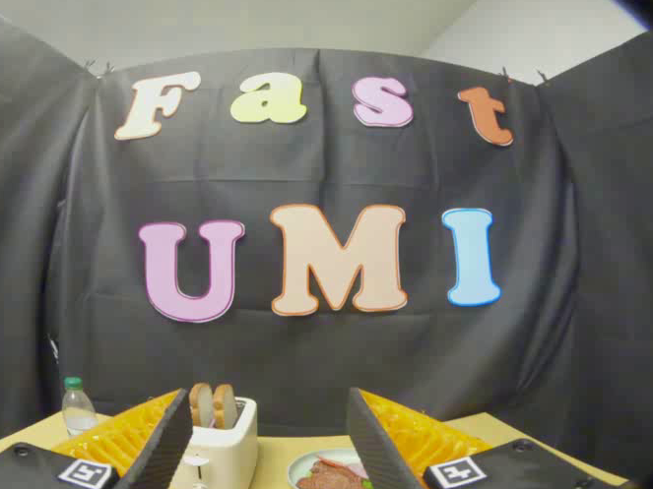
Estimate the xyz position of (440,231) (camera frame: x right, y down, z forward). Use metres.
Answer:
(0.316, -0.044, 0.851)

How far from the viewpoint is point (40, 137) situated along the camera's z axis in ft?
2.312

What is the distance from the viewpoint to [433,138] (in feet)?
3.005

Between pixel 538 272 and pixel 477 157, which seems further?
pixel 477 157

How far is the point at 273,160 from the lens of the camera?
875 mm

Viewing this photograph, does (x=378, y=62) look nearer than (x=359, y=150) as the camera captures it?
No

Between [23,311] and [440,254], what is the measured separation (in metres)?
1.199

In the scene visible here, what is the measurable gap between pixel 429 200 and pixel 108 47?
5.226 ft

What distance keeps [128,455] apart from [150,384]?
32.63 inches

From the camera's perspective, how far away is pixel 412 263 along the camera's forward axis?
83.0 cm

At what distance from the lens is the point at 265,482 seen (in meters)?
0.420

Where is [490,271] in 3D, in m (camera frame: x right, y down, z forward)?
(0.469, 0.076, 0.828)

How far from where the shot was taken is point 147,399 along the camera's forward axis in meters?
0.682

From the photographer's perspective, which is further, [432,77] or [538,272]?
[432,77]

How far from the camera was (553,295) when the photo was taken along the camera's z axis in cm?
78.5

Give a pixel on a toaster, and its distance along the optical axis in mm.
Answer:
(217,460), 333 mm

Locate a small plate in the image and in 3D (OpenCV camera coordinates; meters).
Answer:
(299, 471), at (-0.029, 0.479, 0.452)

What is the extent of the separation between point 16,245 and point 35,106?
587mm

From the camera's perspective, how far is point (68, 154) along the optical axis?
81.4 cm
